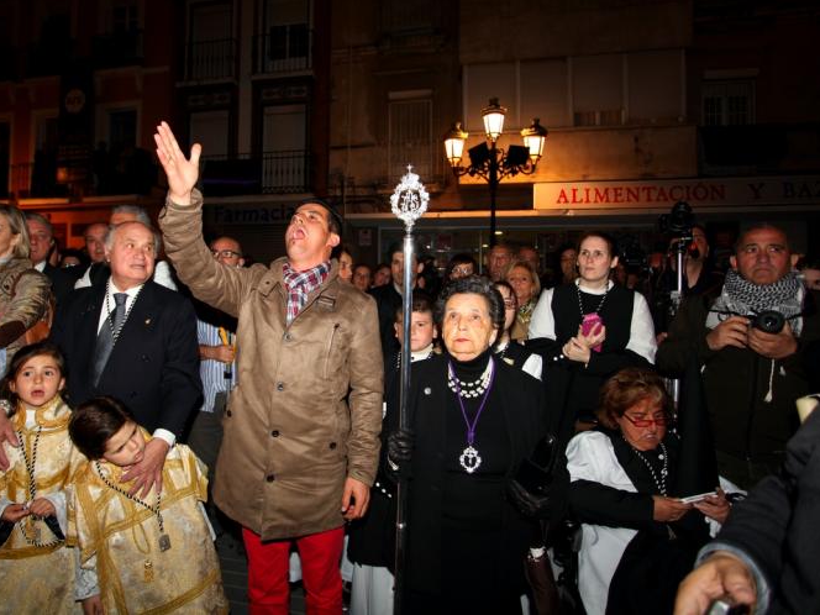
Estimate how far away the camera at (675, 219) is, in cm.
412.5
